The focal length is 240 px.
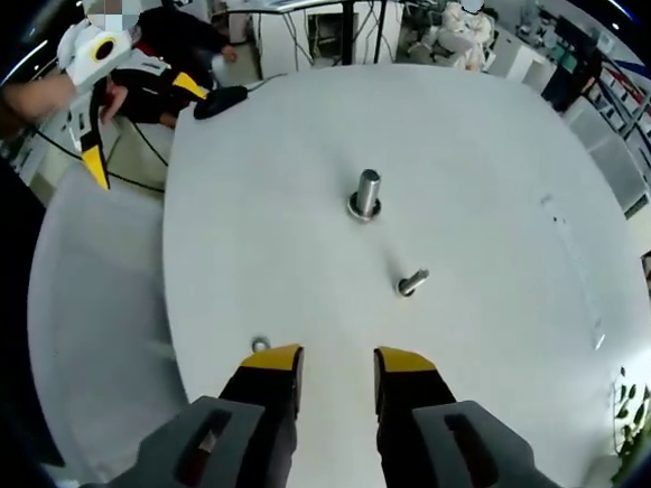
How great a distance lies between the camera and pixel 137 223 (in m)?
0.25

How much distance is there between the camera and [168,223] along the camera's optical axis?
0.883 feet

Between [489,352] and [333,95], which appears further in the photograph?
[333,95]

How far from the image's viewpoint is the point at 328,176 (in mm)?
290

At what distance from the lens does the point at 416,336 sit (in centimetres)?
21.1

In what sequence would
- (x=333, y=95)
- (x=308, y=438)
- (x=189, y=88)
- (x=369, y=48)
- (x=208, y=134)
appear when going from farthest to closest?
(x=369, y=48), (x=333, y=95), (x=208, y=134), (x=189, y=88), (x=308, y=438)

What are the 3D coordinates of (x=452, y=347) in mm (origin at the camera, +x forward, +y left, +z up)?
(204, -131, -107)

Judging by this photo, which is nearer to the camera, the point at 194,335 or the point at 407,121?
the point at 194,335

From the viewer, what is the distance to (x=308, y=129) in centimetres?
32.9

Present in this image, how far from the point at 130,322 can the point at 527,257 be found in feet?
1.70

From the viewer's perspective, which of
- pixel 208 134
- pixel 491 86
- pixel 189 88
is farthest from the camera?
pixel 491 86

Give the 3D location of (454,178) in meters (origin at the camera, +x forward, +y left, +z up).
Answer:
(0.290, -0.180, 0.092)

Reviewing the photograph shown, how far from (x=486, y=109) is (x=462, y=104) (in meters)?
0.08

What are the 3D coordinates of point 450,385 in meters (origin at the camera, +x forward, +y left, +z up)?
(0.188, -0.129, -0.146)

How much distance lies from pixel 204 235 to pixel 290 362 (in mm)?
225

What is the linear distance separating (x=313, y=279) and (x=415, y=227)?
129 millimetres

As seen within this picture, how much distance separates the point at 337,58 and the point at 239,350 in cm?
248.0

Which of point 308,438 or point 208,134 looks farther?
point 208,134

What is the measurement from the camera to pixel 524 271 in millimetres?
233

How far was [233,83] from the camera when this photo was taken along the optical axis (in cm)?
97.1

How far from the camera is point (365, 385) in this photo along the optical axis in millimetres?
194

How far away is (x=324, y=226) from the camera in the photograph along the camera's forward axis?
26.2 centimetres

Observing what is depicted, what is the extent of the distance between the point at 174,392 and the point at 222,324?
10.9 centimetres
